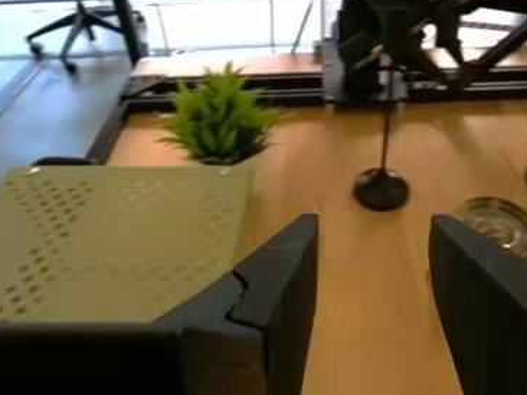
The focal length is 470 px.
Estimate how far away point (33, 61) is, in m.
2.776
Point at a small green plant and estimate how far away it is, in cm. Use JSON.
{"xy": [218, 126], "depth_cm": 48.7}
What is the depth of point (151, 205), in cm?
37.5
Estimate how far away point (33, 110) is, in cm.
237.8
